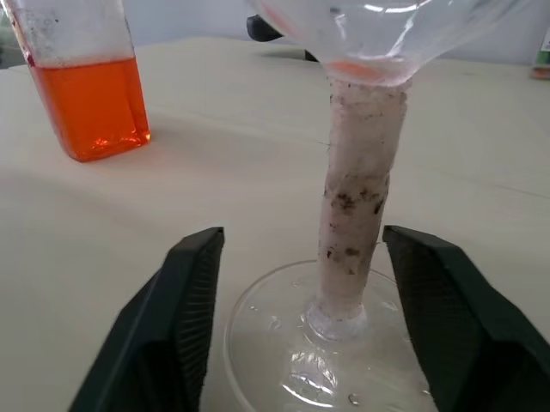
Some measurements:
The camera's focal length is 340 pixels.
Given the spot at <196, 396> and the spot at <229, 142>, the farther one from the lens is the spot at <229, 142>.
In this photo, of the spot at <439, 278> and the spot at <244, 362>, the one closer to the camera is the spot at <439, 278>.
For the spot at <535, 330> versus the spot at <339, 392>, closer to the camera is the spot at <535, 330>.
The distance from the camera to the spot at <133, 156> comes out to 230 millimetres.
